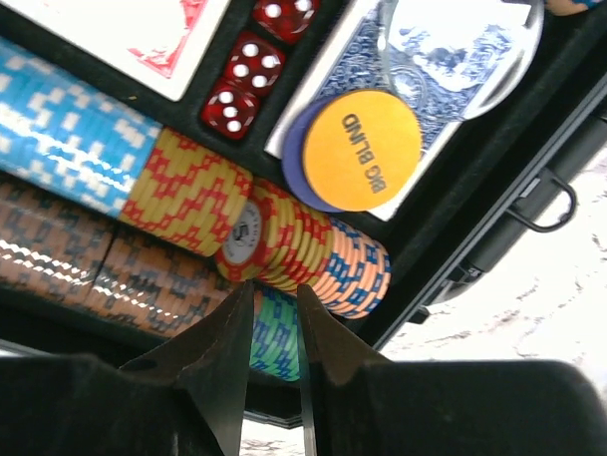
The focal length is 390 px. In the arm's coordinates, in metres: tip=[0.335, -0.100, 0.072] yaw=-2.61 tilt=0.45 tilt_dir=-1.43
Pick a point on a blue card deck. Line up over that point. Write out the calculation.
Blue card deck: pixel (439, 49)
Going straight down, the gripper lands at: (270, 274)
Gap right in the image: about 0.065 m
Gap up in the image: about 0.083 m
Image right, in the arm's axes = (cos(yaw), sin(yaw)) = (cos(-2.61), sin(-2.61)) = (-0.862, -0.507)
Image up, in the arm's axes = (-sin(yaw), cos(yaw)) = (0.507, -0.862)
Move = gap right * image right + gap up * image up = 0.065 * (-0.862, -0.507) + 0.083 * (0.507, -0.862) = (-0.014, -0.105) m
Target = tip + move = (0.335, -0.100) + (-0.014, -0.105) = (0.321, -0.205) m
Length of the move = sqrt((-0.014)^2 + (-0.105)^2) = 0.106 m
Lined up already (within 0.02 m)? 0.106 >= 0.02, so no
